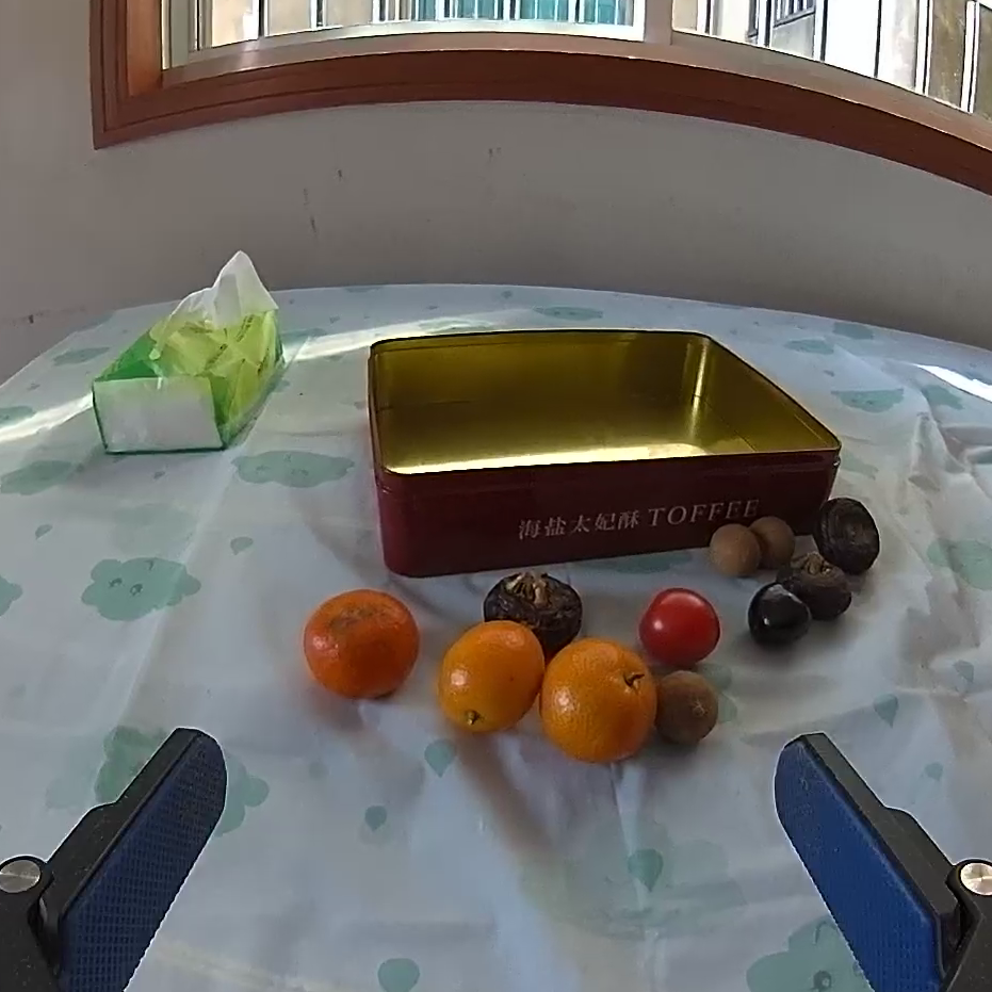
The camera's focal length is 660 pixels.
Q: Which one is physically more compact, the glossy round orange seen at (362, 637) or the green tissue pack?
A. the green tissue pack
B. the glossy round orange
A: B
Q: Please say which way the green tissue pack must be moved horizontally for it to be centred in this photo.
A. right
B. left
A: A
Q: Which vertical direction in the frame gets the glossy round orange seen at (362, 637) over to the green tissue pack?
A. up
B. down
A: A
Q: Horizontal direction for moving the glossy round orange seen at (362, 637) to the green tissue pack? (left/right)
A. right
B. left
A: B
Q: What depth direction, closer to the camera or farther from it, takes the glossy round orange seen at (362, 637) to the green tissue pack?
A. farther
B. closer
A: A
